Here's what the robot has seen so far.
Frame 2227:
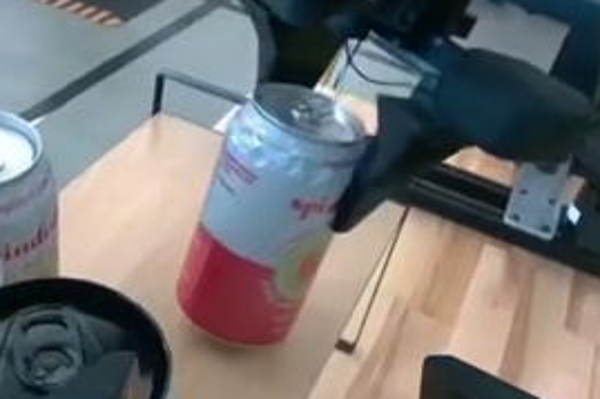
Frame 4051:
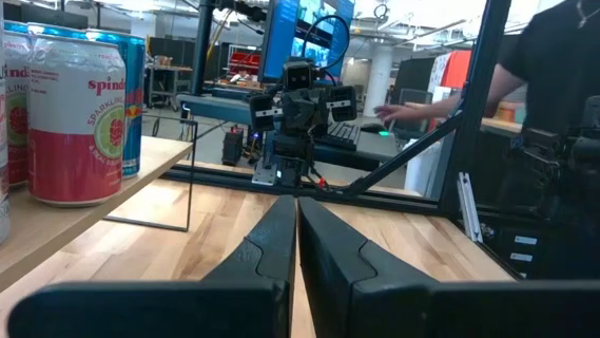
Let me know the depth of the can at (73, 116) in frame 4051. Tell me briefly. Roughly 23.3 centimeters.
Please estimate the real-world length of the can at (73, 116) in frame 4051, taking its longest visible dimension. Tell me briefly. About 11.6 centimeters, I think.
